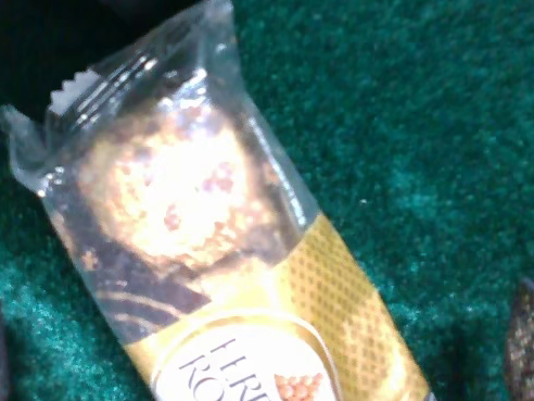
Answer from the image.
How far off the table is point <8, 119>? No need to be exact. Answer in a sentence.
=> Its height is 0.02 m.
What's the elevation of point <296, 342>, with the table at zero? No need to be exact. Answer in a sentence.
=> It's 0.03 m up.
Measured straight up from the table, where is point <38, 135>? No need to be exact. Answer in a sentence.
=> Its height is 0.02 m.
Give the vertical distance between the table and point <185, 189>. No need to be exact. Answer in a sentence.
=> Its height is 0.03 m.
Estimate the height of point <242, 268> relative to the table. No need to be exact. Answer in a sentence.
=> It's 0.03 m up.
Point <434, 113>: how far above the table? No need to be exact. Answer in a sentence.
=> It's 0.00 m up.
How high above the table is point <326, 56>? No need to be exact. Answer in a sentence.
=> Its height is 0.00 m.
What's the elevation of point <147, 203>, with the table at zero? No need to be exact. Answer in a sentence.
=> Its height is 0.03 m.
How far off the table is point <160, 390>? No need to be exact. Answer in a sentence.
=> Its height is 0.03 m.
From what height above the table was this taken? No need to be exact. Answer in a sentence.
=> The camera is at 0.14 m.
